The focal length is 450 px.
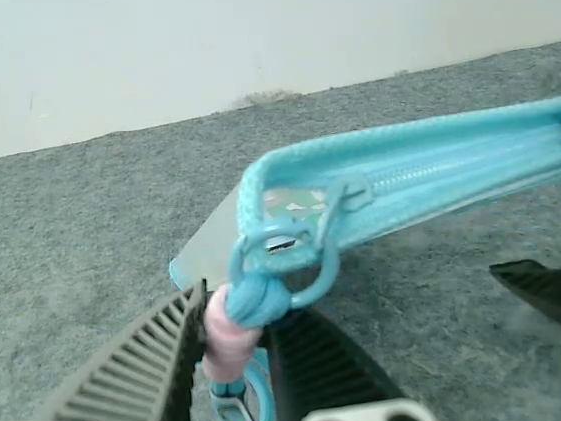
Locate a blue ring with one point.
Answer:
(286, 261)

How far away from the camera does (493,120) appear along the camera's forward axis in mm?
133

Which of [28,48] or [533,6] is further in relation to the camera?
[533,6]

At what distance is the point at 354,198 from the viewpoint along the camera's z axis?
11.4 centimetres

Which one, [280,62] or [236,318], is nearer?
[236,318]

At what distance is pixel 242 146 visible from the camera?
16.42 inches

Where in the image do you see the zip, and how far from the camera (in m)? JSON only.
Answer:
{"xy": [446, 170], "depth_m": 0.128}

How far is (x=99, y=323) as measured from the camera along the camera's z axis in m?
0.281

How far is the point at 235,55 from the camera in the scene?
43.6 centimetres

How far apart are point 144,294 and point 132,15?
251 millimetres

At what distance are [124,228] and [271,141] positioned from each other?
0.505 feet

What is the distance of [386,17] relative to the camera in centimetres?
44.2

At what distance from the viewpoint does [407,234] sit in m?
0.311

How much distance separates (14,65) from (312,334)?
416 millimetres

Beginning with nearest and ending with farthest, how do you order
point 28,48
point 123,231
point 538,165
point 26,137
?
1. point 538,165
2. point 123,231
3. point 28,48
4. point 26,137

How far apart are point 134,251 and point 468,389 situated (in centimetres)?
23.1

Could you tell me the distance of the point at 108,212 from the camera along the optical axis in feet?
1.199

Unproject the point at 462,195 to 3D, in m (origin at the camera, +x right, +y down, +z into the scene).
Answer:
(0.050, -0.004, 0.127)

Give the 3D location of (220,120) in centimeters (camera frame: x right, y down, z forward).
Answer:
(-6.1, -9.2, 45.7)
